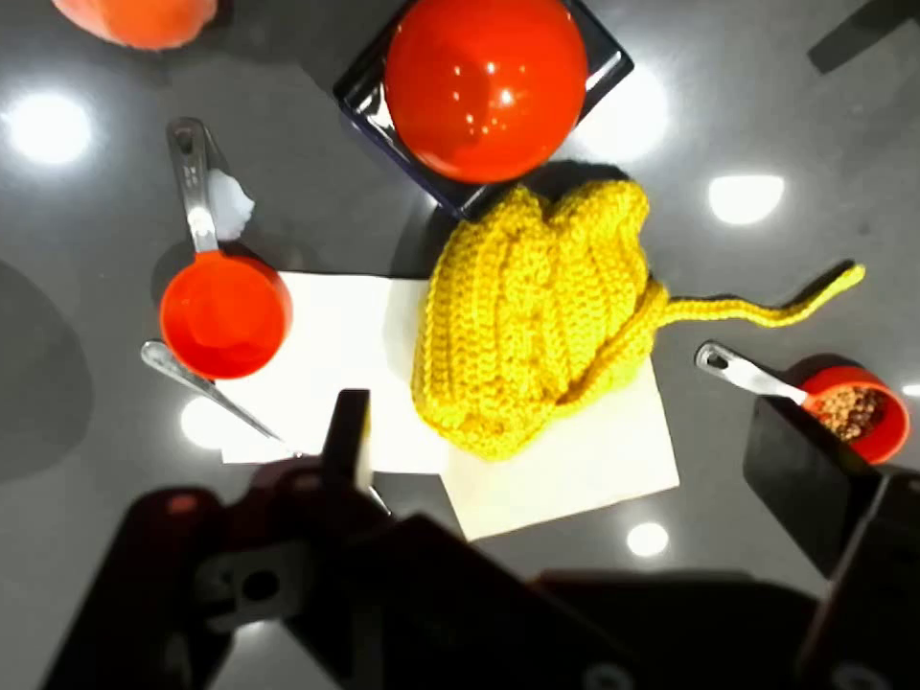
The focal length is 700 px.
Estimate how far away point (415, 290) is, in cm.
44.2
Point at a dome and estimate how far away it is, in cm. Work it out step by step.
Position in the image: (484, 91)
Edges: (385, 92), (585, 92)
Apparent size = 585 − 385 = 200 px
True size ≈ 8.6 cm
Depth = focal length × true size / apparent size = 700 × 8.6 / 200 = 30.1 cm
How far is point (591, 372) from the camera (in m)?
0.420
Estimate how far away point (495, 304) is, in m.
0.369
